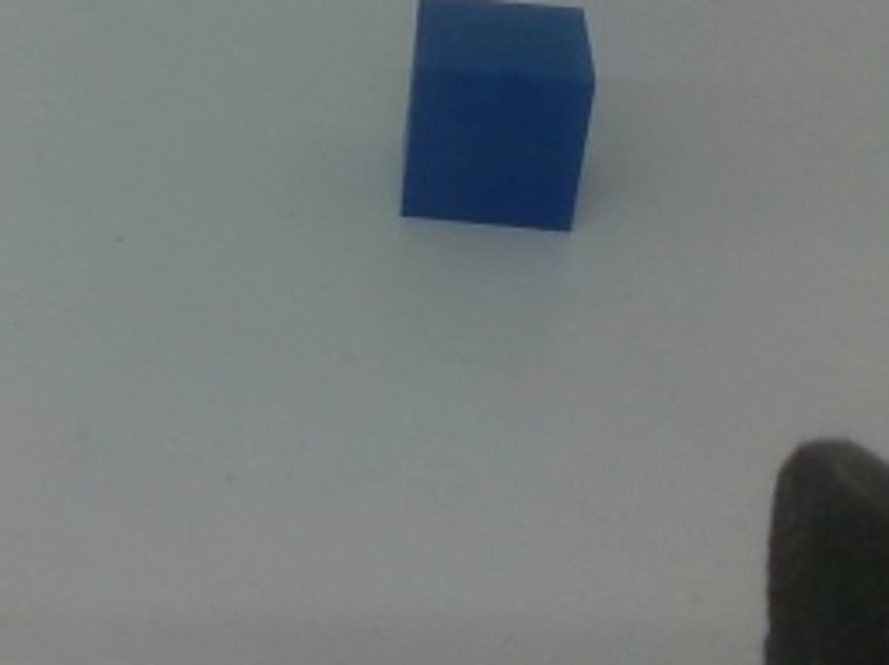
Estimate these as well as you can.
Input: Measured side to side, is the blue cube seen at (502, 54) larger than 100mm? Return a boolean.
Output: false
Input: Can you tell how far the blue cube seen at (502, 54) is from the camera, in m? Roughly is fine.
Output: approx. 0.45m
